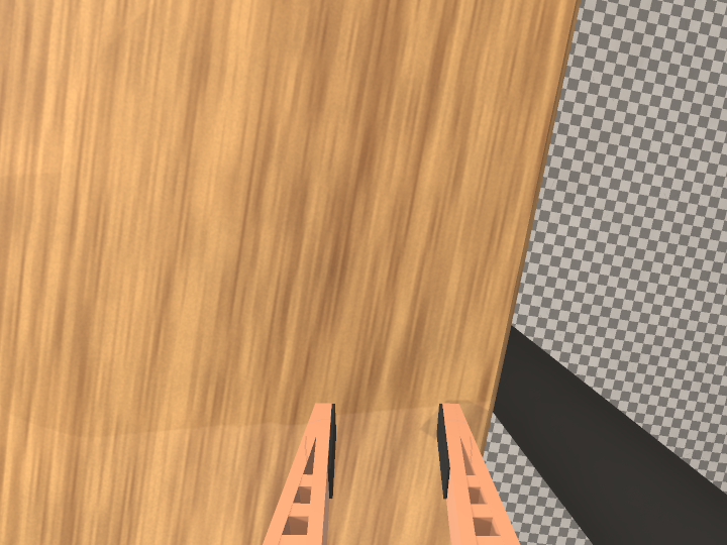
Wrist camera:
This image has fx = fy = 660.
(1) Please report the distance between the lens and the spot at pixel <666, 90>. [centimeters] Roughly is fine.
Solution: 104 cm.
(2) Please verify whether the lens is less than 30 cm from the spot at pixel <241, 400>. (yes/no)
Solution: Yes.
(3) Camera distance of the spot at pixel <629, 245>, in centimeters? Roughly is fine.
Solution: 108 cm.
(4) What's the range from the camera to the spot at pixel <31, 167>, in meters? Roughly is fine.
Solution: 0.16 m.
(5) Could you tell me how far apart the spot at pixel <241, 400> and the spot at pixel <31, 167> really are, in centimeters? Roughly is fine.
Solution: 8 cm.
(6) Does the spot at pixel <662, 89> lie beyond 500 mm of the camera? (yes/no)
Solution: Yes.
